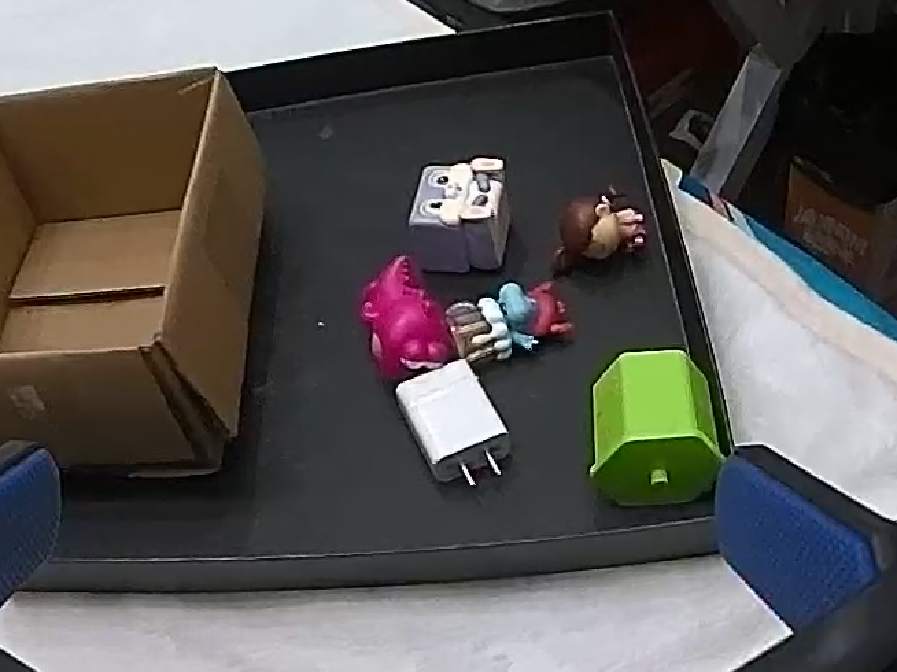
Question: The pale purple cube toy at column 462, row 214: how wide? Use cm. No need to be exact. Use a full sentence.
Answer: The pale purple cube toy at column 462, row 214 has a width of 5 cm.

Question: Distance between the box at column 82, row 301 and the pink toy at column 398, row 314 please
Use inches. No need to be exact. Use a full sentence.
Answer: A string stretched from the box at column 82, row 301 to the pink toy at column 398, row 314 would measure 8 in.

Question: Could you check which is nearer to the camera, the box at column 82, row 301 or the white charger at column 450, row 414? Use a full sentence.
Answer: Measured from the camera, the closer of the box at column 82, row 301 and the white charger at column 450, row 414 is the white charger.

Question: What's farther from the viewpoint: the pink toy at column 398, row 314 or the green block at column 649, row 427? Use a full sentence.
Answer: Of the pink toy at column 398, row 314 and the green block at column 649, row 427, the one with the larger depth is the pink toy.

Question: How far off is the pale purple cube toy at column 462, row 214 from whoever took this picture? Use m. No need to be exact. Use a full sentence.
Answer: The pale purple cube toy at column 462, row 214 has a depth from the camera of 0.50 m.

